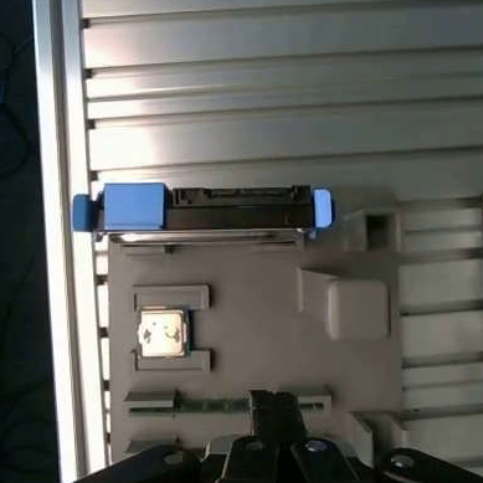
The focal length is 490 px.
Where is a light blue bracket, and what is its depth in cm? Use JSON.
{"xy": [134, 207], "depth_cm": 21.4}
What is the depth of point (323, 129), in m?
0.378
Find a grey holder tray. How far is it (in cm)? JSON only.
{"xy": [257, 311], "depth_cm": 36.6}
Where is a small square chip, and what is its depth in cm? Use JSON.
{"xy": [164, 332], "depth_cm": 35.2}
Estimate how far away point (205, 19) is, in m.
0.379
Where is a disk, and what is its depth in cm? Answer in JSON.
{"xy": [204, 207], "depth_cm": 22.0}
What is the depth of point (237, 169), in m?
0.376
